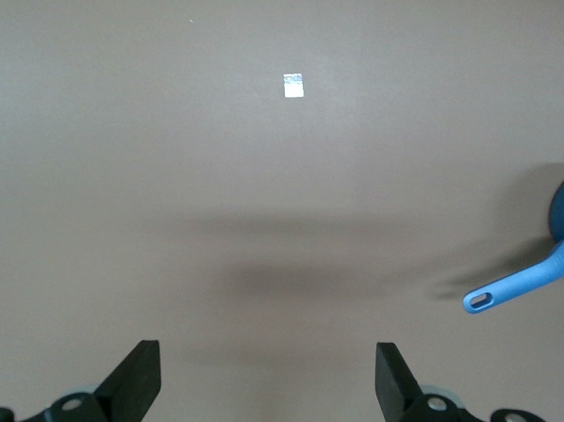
estimated depth of the point at (82, 284) (cm) = 56.9
larger camera distance the point at (253, 412) or the handle at (521, 288) = point at (253, 412)
nearer of the point at (316, 418) and the point at (321, 73) = point at (321, 73)
measured distance the handle at (521, 288) to the point at (82, 284) (cm) = 61.6
